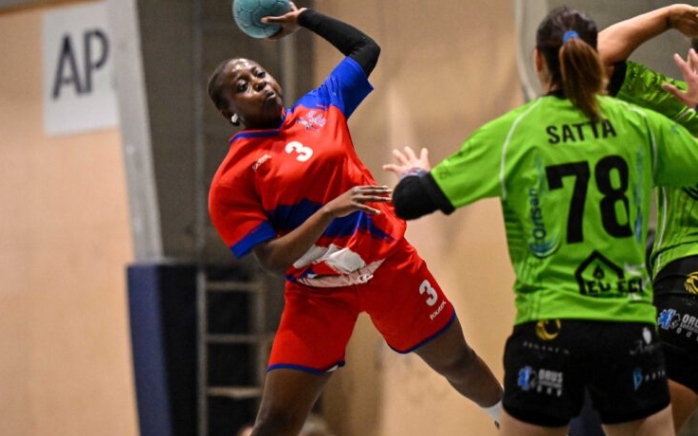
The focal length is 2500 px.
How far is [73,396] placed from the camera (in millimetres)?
25707

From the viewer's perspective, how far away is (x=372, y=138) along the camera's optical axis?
22.6 metres

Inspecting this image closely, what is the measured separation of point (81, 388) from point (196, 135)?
4413 millimetres

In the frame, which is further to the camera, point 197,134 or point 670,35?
point 197,134

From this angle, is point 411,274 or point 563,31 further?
point 411,274

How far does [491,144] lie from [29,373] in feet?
64.0

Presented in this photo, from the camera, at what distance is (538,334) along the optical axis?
24.1 feet

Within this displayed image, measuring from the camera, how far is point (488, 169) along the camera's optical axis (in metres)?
7.31

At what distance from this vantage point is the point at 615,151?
7.23 m

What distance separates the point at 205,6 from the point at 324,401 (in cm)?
391

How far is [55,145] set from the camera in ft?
85.6

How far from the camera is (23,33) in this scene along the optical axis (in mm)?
26542

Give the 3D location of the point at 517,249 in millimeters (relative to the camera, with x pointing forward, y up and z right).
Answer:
(7465, -95, 502)

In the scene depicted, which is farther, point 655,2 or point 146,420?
point 146,420

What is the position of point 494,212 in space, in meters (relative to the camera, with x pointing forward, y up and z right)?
(21.05, 0.04, 1.22)

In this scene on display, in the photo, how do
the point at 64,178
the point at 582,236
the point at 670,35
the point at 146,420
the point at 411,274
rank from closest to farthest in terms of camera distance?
the point at 582,236
the point at 411,274
the point at 670,35
the point at 146,420
the point at 64,178

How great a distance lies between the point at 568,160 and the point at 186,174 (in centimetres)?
1510

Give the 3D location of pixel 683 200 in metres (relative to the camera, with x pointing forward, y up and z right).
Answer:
(9.16, 0.06, 1.22)

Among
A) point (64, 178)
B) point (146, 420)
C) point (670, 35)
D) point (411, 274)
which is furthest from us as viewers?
point (64, 178)

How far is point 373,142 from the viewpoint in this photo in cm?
2261

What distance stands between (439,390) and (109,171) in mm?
5271

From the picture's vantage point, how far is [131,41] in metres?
21.7

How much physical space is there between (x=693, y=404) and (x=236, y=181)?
1.94 meters
